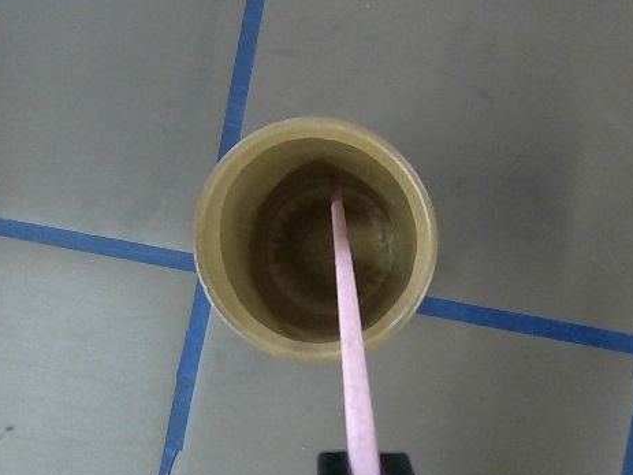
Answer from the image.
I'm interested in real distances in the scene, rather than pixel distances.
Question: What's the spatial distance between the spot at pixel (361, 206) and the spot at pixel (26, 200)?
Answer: about 18.7 cm

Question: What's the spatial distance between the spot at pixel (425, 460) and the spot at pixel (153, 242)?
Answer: about 18.8 cm

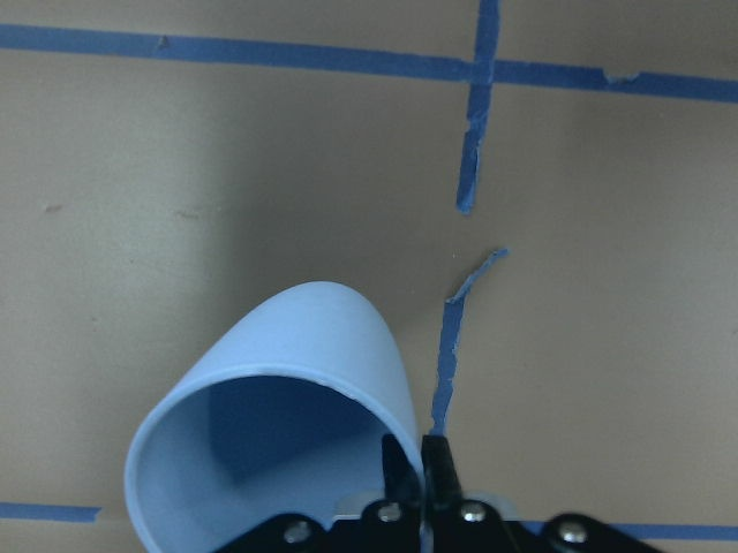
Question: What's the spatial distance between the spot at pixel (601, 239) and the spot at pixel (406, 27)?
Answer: about 13.3 cm

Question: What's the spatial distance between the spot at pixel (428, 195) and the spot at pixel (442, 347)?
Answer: about 7.7 cm

